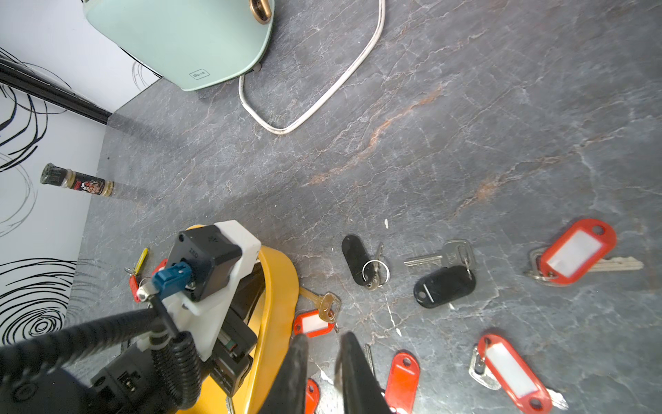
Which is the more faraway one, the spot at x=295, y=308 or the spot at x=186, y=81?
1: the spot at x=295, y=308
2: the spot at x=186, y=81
2
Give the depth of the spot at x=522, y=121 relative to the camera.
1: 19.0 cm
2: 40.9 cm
1
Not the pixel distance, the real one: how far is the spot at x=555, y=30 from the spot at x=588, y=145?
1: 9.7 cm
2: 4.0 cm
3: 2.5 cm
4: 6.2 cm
1
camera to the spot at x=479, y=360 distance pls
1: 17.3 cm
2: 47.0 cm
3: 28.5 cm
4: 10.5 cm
1
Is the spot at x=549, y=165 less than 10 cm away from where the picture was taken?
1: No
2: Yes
1
